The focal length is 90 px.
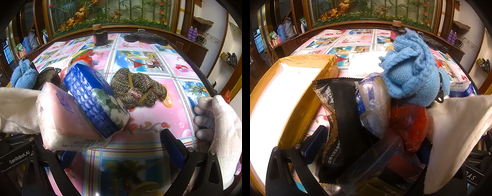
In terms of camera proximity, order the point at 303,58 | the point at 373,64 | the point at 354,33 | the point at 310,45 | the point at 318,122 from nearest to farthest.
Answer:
the point at 318,122 < the point at 373,64 < the point at 303,58 < the point at 310,45 < the point at 354,33

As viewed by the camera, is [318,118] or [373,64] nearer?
[318,118]

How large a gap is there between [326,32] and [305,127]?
1.836 ft

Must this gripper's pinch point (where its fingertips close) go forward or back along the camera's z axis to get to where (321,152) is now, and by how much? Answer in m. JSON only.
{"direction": "back", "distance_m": 0.041}

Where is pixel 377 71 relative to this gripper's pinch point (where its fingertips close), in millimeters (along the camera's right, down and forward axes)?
(18, -79, 13)

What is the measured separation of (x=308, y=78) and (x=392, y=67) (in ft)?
0.600

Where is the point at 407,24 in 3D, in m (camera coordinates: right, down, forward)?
(0.537, -0.971, 0.833)

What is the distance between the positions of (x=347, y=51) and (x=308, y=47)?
8.17 inches

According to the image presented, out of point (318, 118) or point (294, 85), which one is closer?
point (318, 118)

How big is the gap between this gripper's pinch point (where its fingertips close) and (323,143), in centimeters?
6.6

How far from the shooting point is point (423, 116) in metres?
0.066

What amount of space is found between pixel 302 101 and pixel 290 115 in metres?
0.025

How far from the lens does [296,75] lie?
180mm

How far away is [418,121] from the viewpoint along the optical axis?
0.067m

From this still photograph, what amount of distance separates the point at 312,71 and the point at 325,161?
18.9cm

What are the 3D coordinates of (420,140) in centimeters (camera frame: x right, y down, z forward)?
(4.8, 3.6, 6.8)

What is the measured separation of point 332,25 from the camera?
2.856ft

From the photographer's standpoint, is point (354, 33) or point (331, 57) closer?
point (331, 57)

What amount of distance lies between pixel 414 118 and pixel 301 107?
4.89 inches

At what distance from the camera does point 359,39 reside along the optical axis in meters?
0.307

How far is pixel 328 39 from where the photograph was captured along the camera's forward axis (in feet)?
1.101

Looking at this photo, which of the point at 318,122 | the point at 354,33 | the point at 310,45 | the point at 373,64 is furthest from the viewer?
the point at 354,33

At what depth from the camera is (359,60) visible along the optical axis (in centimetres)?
16.3

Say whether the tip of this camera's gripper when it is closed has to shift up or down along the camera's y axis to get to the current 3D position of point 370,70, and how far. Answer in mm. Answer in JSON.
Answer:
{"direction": "up", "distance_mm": 80}

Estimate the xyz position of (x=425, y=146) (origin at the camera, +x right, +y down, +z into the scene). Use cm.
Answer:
(5.5, 4.4, 6.6)

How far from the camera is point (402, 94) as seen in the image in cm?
6.1

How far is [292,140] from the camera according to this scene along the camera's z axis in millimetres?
82
